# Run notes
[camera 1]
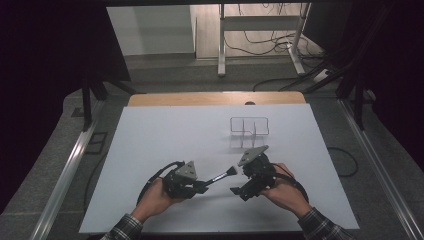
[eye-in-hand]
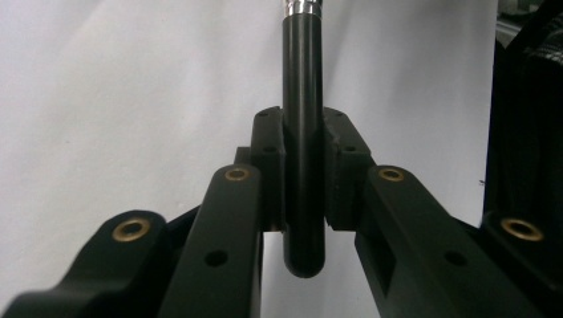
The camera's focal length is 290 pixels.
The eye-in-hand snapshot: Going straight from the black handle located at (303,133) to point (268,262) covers 7.6 centimeters.
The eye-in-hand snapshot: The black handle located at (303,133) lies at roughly 9.3 centimeters from the camera.
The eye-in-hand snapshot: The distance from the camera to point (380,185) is 7.4 centimeters.
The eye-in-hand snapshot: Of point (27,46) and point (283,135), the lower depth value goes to point (283,135).
